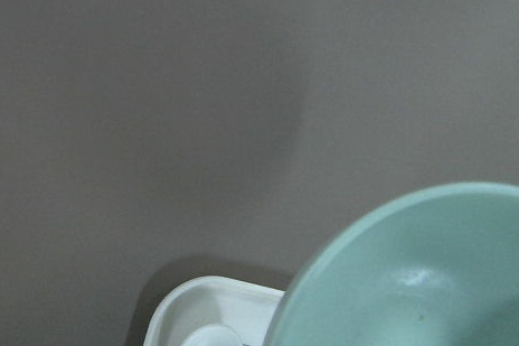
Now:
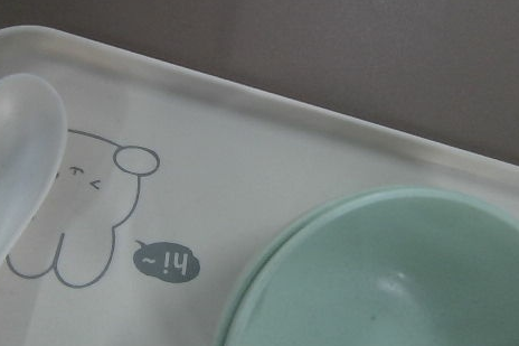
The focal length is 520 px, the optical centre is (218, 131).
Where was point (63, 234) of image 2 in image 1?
out of view
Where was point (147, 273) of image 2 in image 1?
out of view
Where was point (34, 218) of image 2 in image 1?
out of view
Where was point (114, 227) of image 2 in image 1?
out of view
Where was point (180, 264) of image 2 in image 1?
out of view
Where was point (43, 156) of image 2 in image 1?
out of view
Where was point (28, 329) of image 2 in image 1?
out of view
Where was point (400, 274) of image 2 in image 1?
out of view
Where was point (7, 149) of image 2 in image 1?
out of view
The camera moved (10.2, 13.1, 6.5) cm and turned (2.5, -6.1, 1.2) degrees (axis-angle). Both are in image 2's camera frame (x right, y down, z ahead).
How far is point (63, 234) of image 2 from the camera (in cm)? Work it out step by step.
Same point in image 1: out of view, so can't triangulate
Estimated depth ≈ 21.5 cm
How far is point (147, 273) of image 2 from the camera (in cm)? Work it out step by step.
Same point in image 1: out of view, so can't triangulate
Estimated depth ≈ 22.0 cm
